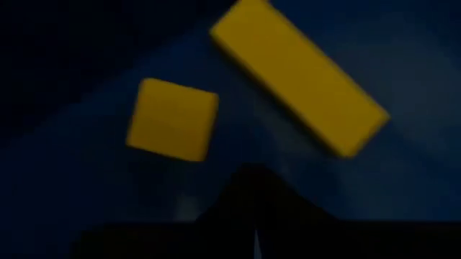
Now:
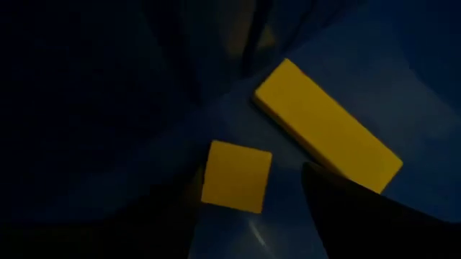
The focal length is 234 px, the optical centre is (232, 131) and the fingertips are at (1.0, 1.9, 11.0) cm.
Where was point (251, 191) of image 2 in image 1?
[189, 136]
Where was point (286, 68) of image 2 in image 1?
[251, 2]
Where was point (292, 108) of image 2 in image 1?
[255, 49]
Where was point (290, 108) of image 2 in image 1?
[253, 49]
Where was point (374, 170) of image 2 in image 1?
[351, 122]
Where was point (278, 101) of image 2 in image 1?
[239, 41]
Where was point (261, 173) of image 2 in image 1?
[201, 116]
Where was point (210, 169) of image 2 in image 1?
[140, 110]
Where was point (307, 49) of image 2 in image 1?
out of view
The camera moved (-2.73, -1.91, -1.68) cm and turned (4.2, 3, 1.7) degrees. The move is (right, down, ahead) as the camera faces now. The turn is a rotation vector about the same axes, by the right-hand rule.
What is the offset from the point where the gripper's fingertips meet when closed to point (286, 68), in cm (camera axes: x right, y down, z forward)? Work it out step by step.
Same point in image 1: (251, 2)
Lens distortion: small
With the camera's turn undone = (251, 2) rotated by (-4.2, -3, -1.7) degrees = (235, 24)
Parallax in x = 235 − 286 = -51 px
Pixels from centre = 235 − 232 = 3 px
Depth = (focal length × move right − pixels from centre × move ahead) / parallax = (234 × (-2.73) − 3 × (-1.68)) / (-51) = (-638.82 − (-5.04)) / (-51) = -633.78 / (-51) = 12.4 cm
Right of the camera = (x − centre x) × depth / focal length = (286 − 232) × 12.4 / 234 = 2.9 cm
Down from the camera = (y − centre y) × depth / focal length = (68 − 131) × 12.4 / 234 = -3.3 cm
From the fingertips = (right, down, depth) − fingertips = (2.9, -3.3, 12.4) − (1.0, 1.9, 11.0) = (1.9, -5.2, 1.4) cm
Is that point where the fingertips would close? no
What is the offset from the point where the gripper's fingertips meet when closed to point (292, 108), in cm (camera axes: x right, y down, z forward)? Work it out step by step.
Same point in image 1: (255, 49)
Lens distortion: small
With the camera's turn undone = (255, 49) rotated by (-4.2, -3, -1.7) degrees = (240, 68)
Parallax in x = 240 − 292 = -52 px
Pixels from centre = 240 − 232 = 8 px
Depth = (focal length × move right − pixels from centre × move ahead) / parallax = (234 × (-2.73) − 8 × (-1.68)) / (-52) = (-638.82 − (-13.44)) / (-52) = -625.38 / (-52) = 12.0 cm
Right of the camera = (x − centre x) × depth / focal length = (292 − 232) × 12.0 / 234 = 3.1 cm
Down from the camera = (y − centre y) × depth / focal length = (108 − 131) × 12.0 / 234 = -1.2 cm
From the fingertips = (right, down, depth) − fingertips = (3.1, -1.2, 12.0) − (1.0, 1.9, 11.0) = (2.1, -3.1, 1.0) cm
Is that point where the fingertips would close? no
